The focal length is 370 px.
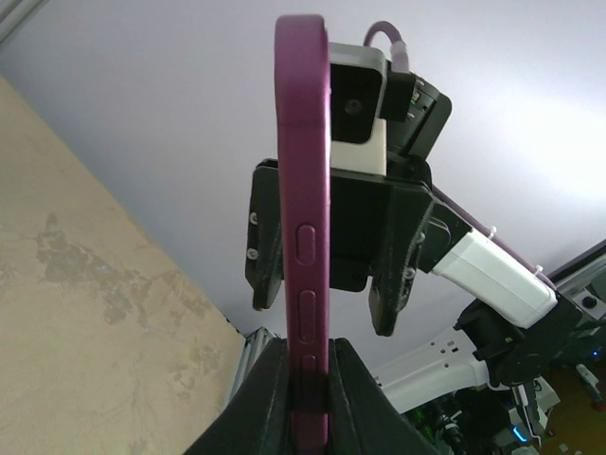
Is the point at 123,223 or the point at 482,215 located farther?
the point at 482,215

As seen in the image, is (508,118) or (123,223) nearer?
(123,223)

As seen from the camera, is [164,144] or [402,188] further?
[164,144]

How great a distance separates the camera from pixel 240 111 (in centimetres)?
67.8

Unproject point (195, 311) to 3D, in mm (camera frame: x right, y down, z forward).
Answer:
(-187, 142, 634)

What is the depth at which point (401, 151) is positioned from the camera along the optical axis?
10.83 inches

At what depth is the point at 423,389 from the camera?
44.8 cm

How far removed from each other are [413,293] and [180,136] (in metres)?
0.569

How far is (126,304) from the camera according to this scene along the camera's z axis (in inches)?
19.74

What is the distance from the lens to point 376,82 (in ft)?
0.572

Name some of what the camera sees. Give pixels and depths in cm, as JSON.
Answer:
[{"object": "purple case", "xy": [306, 190], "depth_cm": 6.1}]

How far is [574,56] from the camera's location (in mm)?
661

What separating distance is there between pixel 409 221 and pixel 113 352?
1.333 ft

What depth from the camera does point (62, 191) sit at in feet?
1.772

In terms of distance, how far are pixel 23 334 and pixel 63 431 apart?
0.332ft

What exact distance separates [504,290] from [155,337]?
0.441 meters

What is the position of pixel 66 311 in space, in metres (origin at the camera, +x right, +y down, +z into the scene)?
(-0.268, 0.093, 0.414)

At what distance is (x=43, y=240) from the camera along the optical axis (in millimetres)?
450
